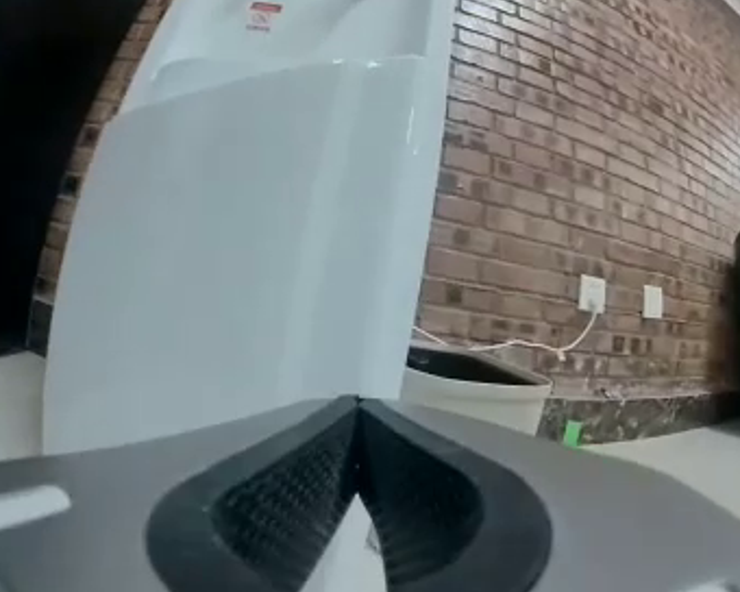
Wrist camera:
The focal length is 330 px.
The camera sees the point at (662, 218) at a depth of 0.781m.
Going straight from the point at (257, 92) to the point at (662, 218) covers 1.120m.
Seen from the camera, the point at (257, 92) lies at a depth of 0.226m.
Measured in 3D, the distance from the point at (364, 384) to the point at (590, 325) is 0.730m.
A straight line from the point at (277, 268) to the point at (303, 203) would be 0.054m long.
